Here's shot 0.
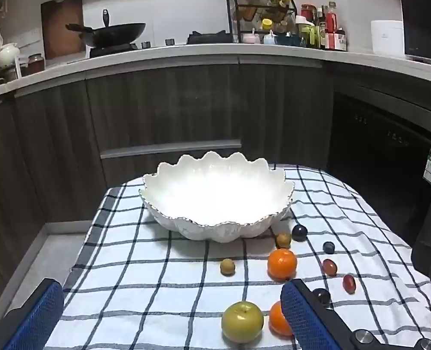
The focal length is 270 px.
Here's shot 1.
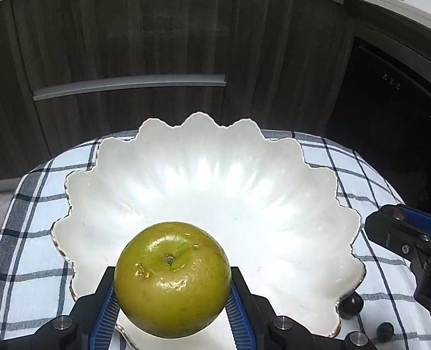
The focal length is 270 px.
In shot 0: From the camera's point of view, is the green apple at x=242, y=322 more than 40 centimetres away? no
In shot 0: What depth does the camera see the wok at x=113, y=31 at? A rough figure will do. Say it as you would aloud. one hundred centimetres
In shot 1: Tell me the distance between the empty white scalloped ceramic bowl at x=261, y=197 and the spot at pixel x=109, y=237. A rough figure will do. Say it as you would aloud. eighteen centimetres
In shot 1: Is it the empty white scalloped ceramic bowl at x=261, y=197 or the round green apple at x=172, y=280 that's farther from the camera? the empty white scalloped ceramic bowl
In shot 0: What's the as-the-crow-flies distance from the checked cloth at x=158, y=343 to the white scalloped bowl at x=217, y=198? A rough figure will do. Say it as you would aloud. thirty-four centimetres
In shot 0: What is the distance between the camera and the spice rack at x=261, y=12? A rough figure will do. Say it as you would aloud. one hundred twenty-three centimetres
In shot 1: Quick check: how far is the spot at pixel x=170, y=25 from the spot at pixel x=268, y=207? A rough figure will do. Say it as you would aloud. fifty-seven centimetres
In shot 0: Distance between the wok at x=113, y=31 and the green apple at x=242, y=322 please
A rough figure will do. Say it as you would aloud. one hundred twenty centimetres
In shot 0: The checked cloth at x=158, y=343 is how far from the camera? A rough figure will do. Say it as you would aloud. twenty-five centimetres
